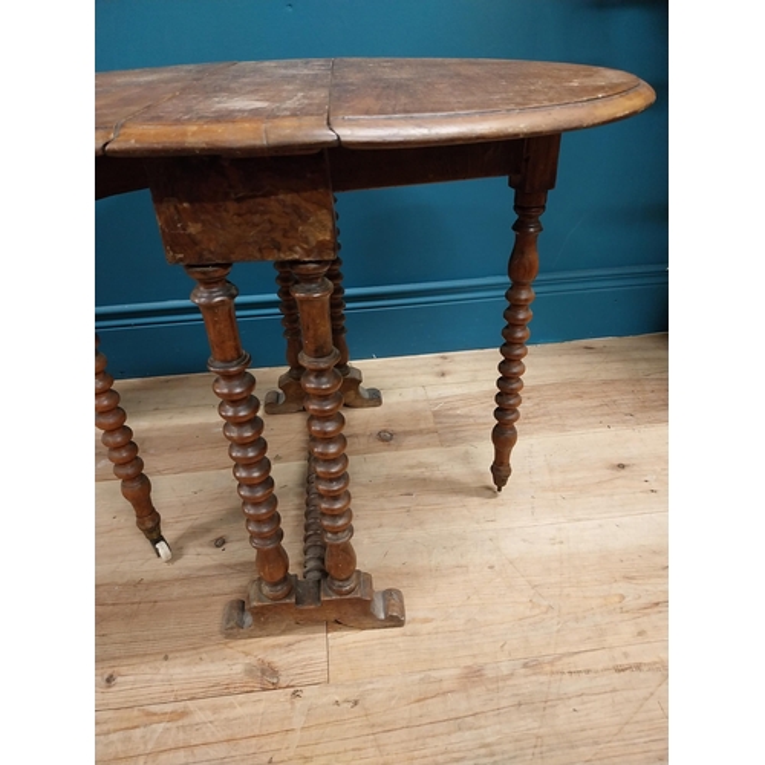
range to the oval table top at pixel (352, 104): 106 centimetres
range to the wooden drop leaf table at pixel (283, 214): 109 centimetres
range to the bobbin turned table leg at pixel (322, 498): 134 centimetres
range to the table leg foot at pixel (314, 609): 146 centimetres
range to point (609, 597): 151 centimetres
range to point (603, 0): 187 centimetres
